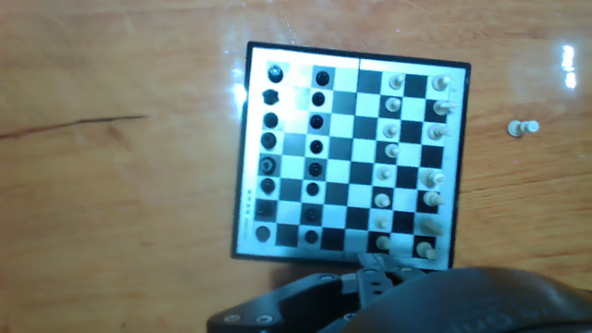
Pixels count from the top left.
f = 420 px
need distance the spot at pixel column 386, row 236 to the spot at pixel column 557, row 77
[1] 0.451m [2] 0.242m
[2]

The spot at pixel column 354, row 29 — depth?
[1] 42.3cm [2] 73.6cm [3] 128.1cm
[1]

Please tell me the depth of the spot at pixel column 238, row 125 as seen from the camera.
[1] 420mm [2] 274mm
[1]

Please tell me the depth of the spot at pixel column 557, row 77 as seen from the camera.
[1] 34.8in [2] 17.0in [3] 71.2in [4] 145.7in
[2]

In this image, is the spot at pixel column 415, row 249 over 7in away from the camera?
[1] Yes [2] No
[1]

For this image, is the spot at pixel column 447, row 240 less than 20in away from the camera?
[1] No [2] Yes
[2]

